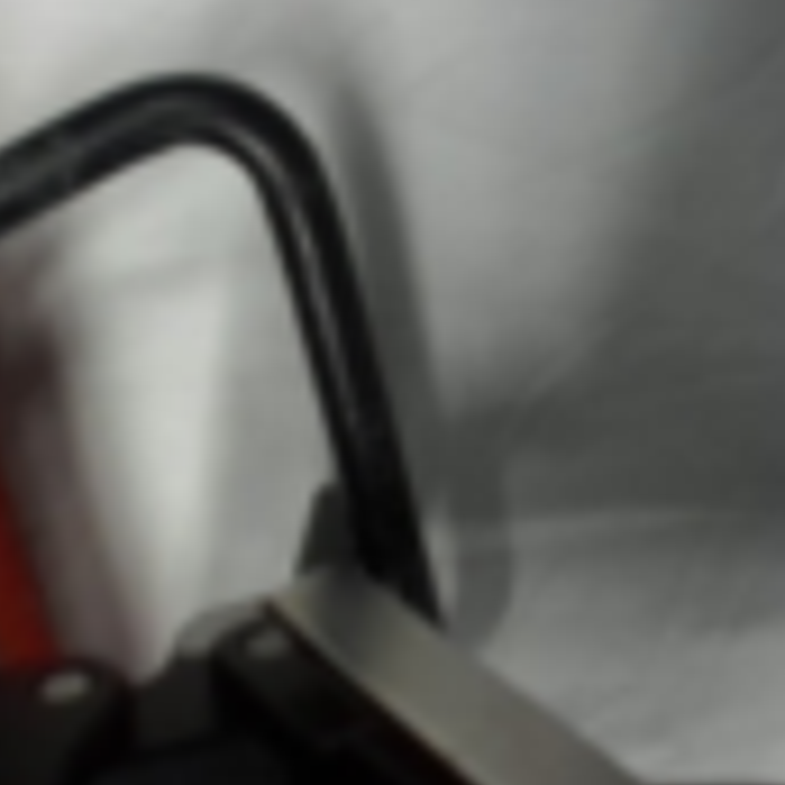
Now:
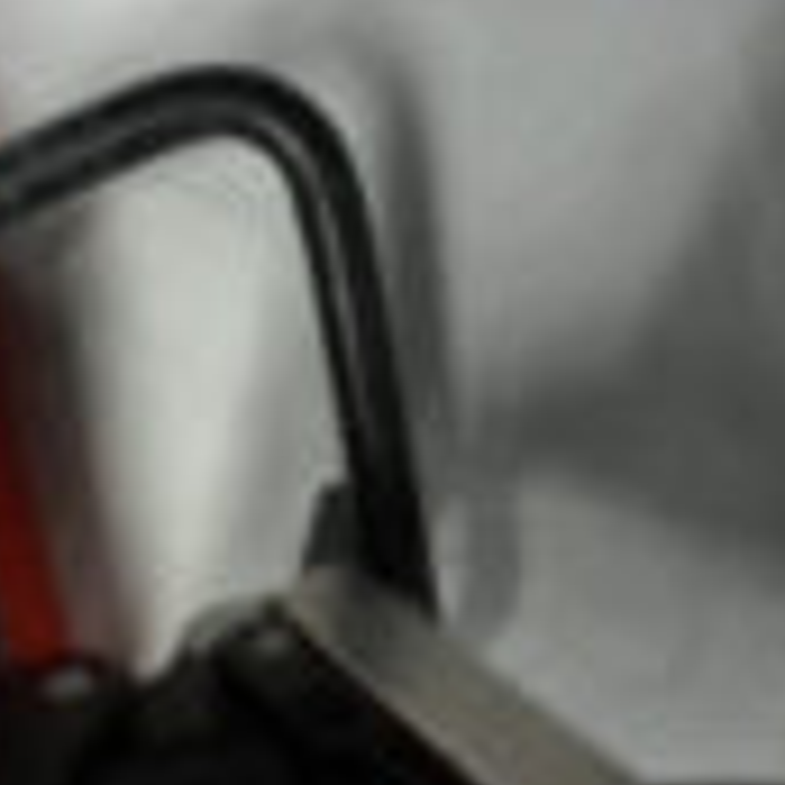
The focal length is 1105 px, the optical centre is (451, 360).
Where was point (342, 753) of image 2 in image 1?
on the gripper
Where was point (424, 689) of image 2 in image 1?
on the gripper
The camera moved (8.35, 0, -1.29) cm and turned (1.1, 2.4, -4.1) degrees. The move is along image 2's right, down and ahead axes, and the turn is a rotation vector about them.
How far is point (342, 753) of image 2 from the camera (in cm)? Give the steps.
In image 1: it moves with the camera, so can't triangulate
Depth ≈ 9.3 cm
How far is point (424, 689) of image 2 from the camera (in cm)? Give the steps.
In image 1: it moves with the camera, so can't triangulate
Depth ≈ 9.3 cm
